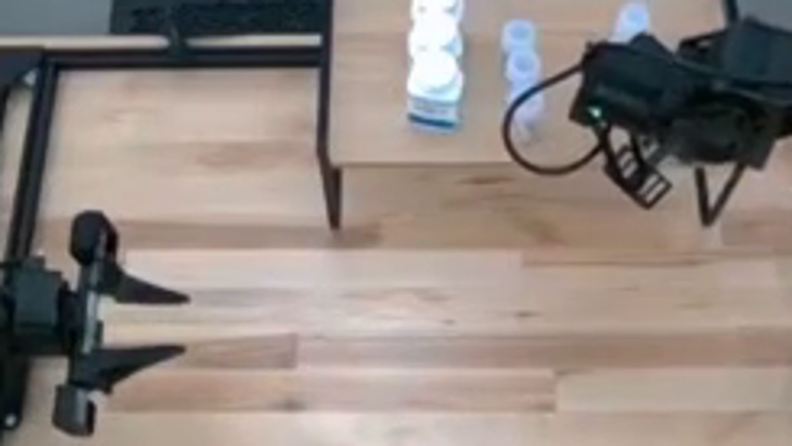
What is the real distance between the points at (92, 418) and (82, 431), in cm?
4.0
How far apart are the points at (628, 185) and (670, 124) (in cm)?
16.5
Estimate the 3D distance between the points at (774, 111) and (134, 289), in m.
0.528
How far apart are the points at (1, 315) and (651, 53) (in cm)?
57.8
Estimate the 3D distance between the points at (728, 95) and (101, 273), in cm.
51.7
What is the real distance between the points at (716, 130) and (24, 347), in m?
0.574
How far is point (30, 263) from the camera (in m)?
0.809
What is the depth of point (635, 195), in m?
0.899
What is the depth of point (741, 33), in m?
0.720
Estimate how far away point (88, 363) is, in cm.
82.8
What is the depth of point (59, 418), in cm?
80.9
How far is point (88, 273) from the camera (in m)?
0.885
